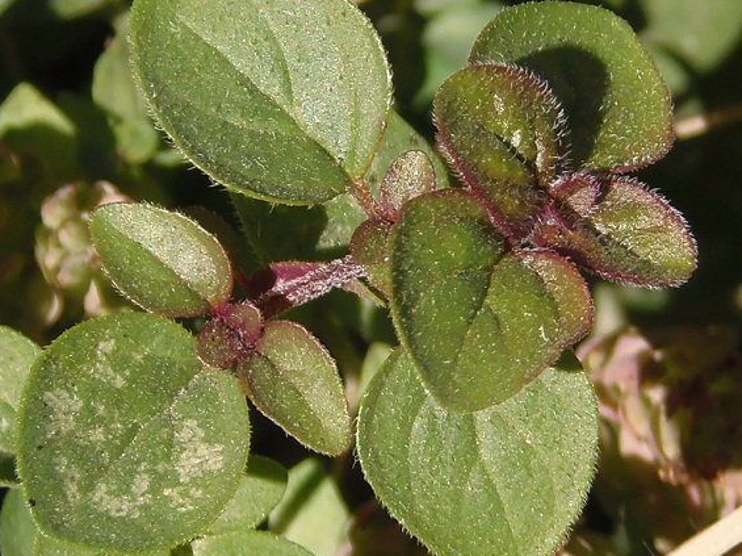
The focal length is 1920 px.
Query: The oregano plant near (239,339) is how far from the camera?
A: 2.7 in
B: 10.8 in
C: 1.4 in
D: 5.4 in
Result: D: 5.4 in
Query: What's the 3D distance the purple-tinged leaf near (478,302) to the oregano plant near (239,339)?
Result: 0.8 in
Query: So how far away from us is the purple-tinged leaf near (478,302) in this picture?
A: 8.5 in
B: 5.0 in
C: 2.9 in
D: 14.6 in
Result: B: 5.0 in
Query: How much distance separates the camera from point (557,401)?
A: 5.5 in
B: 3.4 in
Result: A: 5.5 in
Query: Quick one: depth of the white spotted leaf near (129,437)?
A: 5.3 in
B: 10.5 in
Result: A: 5.3 in
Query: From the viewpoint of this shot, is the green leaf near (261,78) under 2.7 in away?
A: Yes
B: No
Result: B: No
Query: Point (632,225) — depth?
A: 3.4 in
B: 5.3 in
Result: B: 5.3 in
